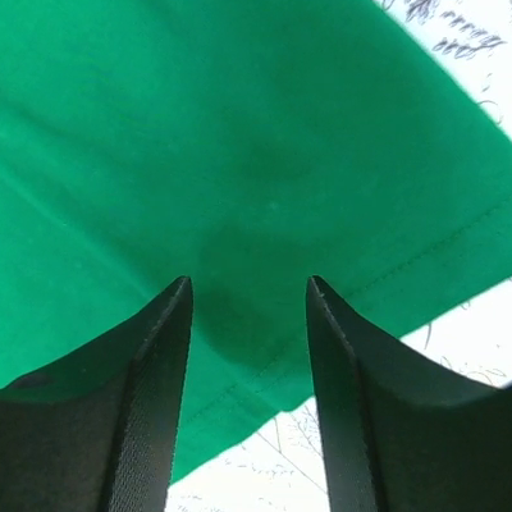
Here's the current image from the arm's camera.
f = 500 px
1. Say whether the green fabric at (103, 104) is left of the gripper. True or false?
true
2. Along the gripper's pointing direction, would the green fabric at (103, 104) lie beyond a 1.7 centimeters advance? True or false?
true
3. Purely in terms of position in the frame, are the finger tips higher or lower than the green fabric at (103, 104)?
lower
